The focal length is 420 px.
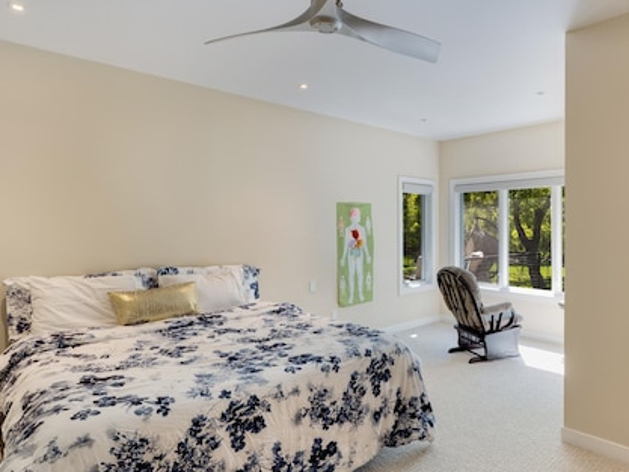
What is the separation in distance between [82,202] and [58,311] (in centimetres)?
83

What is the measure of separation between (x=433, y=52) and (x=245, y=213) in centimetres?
243

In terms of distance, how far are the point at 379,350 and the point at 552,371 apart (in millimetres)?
2376

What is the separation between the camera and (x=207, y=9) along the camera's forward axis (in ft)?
8.34

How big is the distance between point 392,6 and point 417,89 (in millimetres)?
1442

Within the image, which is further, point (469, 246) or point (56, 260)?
point (469, 246)

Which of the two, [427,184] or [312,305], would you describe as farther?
[427,184]

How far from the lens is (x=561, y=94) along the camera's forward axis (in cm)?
366

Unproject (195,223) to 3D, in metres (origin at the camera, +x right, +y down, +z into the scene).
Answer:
(-1.01, -0.11, 3.88)

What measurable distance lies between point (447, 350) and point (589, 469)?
237cm

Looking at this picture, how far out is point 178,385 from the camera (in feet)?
6.53

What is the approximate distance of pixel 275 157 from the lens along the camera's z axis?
14.3ft

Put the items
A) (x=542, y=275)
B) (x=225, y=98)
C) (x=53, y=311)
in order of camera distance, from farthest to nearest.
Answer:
(x=542, y=275) > (x=225, y=98) > (x=53, y=311)

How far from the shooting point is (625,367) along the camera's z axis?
7.42 feet

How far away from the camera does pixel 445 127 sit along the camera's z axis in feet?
16.8

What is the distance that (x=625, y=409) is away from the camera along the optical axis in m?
2.27

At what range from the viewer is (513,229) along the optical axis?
17.2 ft

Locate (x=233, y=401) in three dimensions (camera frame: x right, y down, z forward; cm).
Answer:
(-34, 73, 193)

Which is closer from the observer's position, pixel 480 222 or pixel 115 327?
pixel 115 327

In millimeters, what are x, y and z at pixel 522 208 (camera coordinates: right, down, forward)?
(2680, -351, 5130)

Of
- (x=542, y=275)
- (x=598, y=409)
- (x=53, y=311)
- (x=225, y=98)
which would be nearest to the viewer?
(x=598, y=409)

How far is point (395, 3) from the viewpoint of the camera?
2343 millimetres

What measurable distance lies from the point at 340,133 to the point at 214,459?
12.3 feet
